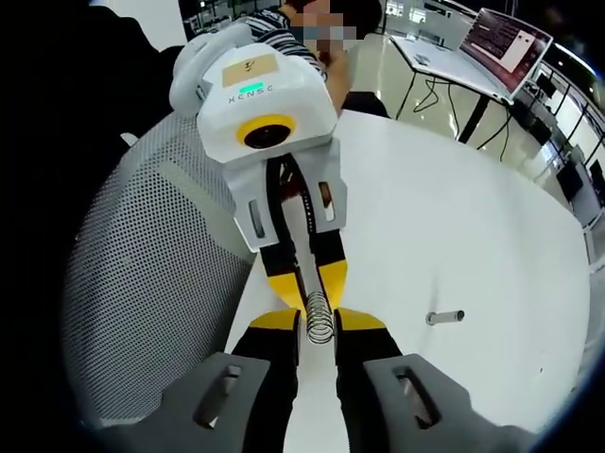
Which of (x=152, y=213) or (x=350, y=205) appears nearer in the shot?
(x=152, y=213)

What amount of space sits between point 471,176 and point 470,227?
0.12 m

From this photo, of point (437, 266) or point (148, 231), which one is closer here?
point (148, 231)

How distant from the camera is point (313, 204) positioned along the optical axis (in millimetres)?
132

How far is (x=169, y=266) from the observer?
15.7 centimetres

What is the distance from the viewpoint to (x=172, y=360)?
144 mm

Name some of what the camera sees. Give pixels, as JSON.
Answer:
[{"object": "laptop", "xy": [501, 43]}]

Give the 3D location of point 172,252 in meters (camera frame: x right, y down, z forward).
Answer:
(-0.133, 0.028, 0.159)

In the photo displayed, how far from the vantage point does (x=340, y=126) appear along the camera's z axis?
0.34m

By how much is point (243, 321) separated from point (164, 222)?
0.440 ft

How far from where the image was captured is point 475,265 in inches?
8.21

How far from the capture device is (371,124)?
0.35 meters

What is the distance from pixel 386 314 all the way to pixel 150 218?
256 mm

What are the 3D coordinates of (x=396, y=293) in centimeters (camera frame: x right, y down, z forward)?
(9.8, 7.9, 20.3)

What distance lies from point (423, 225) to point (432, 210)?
3.3cm

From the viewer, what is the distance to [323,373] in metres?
0.17

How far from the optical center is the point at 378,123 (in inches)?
13.76

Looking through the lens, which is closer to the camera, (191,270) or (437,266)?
(191,270)
